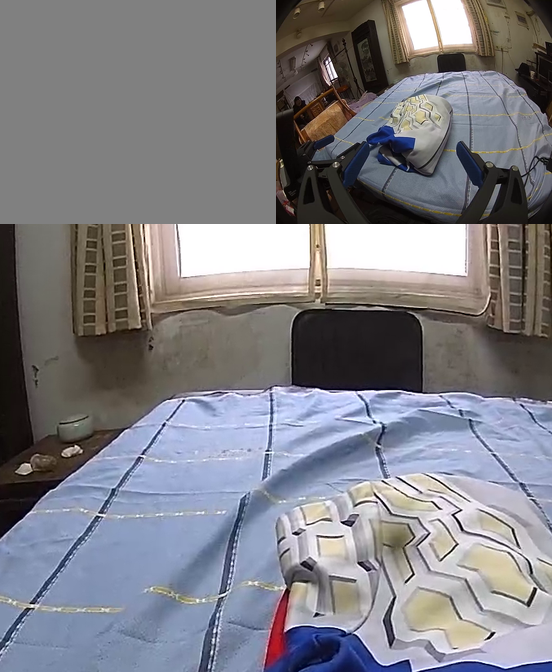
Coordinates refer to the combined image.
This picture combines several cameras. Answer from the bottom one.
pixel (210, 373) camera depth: 69.8 inches
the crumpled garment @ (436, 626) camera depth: 8.9 inches
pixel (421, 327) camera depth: 64.0 inches
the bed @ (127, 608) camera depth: 13.2 inches
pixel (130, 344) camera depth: 69.7 inches
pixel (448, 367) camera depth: 65.6 inches
